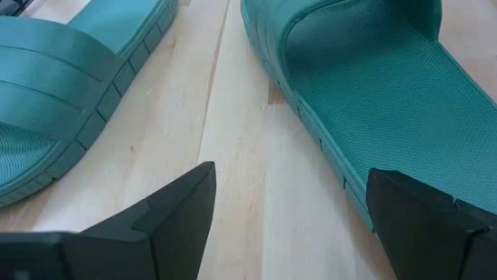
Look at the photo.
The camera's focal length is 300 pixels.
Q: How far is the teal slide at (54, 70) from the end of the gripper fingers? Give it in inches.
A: 6.8
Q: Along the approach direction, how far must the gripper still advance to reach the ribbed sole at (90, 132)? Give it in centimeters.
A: 9.5
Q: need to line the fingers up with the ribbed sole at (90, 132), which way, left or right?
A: left
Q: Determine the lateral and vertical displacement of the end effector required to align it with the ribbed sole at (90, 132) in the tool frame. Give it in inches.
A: left: 5.2 / down: 1.0
